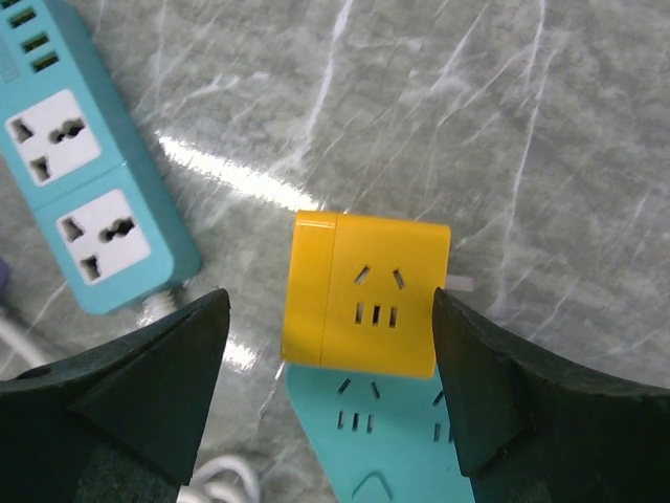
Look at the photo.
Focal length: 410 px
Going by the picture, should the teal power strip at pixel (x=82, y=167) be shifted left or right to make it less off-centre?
right
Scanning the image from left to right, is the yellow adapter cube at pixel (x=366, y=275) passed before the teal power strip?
no
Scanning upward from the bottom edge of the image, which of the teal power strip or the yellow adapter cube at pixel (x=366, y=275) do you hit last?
the teal power strip
